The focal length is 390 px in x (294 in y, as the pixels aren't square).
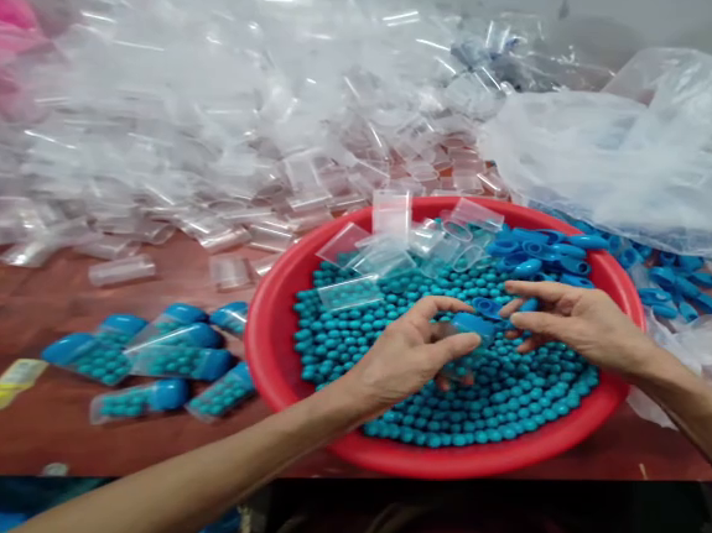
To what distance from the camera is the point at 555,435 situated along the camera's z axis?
0.249 meters

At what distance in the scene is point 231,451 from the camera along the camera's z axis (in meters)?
0.239

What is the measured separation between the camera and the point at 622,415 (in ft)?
1.101

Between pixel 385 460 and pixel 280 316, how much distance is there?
0.172m

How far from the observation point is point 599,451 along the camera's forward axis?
0.316 meters

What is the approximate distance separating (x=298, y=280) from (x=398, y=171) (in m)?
0.314

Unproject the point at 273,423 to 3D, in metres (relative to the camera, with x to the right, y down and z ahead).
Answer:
(-0.044, 0.119, 0.247)

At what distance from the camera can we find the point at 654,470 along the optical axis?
295mm

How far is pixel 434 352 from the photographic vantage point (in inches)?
10.21

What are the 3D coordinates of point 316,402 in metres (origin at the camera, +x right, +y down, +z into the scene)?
(-0.021, 0.107, 0.248)

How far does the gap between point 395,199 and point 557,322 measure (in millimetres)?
229

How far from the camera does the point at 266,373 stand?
0.320 m

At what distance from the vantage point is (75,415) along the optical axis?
1.504 feet

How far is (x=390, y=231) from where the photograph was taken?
1.269 ft

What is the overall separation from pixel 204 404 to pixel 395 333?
0.244 m

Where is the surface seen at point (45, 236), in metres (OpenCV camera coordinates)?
(-0.333, -0.043, 0.594)

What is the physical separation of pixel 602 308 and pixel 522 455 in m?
0.150
